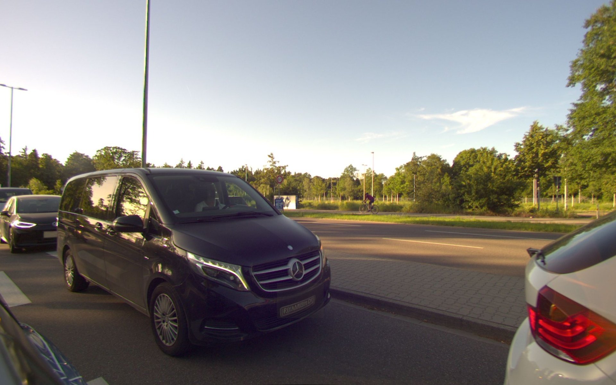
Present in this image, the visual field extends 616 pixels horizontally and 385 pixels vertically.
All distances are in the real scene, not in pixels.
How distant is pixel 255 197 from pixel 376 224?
520 inches

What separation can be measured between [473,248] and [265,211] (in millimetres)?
6876

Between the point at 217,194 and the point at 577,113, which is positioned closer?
the point at 217,194

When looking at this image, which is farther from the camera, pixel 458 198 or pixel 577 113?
pixel 577 113

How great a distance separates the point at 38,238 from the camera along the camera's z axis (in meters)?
8.57

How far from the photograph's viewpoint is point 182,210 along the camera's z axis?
339 cm

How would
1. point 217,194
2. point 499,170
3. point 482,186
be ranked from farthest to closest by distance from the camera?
1. point 499,170
2. point 482,186
3. point 217,194

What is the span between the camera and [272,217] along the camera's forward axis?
12.6 feet

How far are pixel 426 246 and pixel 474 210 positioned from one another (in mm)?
17279

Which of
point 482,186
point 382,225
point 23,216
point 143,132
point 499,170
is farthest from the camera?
point 499,170

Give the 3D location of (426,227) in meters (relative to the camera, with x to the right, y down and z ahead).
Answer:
(5.76, 1.65, 14.94)

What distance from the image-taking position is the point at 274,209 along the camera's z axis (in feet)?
14.0

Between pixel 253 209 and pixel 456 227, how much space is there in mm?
14355

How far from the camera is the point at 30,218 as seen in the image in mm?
8732

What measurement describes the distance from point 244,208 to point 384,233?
29.1 feet

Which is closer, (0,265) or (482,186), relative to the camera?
(0,265)

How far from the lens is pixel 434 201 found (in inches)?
1009

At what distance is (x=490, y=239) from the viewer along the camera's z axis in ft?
34.0

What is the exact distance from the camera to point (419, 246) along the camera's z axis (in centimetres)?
877

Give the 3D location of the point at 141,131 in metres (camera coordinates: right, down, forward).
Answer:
(-6.00, -2.19, 11.92)

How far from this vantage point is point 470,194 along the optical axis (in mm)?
24258

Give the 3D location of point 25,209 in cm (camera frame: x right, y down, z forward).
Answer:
(-895, 57, 1032)

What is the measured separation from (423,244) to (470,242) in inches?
64.9
